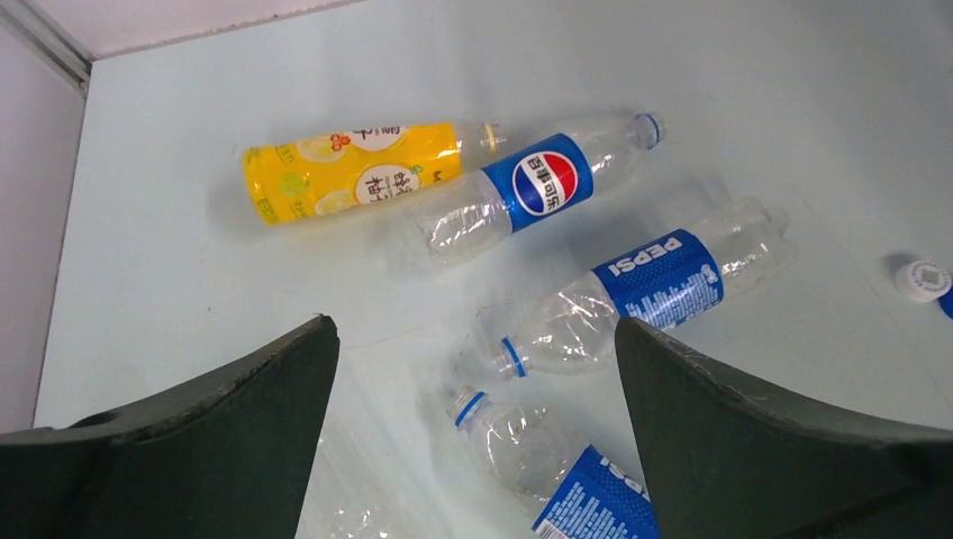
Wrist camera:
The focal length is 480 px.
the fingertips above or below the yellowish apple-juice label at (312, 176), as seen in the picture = below
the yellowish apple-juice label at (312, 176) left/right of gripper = left
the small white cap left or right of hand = right
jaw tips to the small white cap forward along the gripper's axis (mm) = 138
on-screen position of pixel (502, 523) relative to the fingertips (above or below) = below
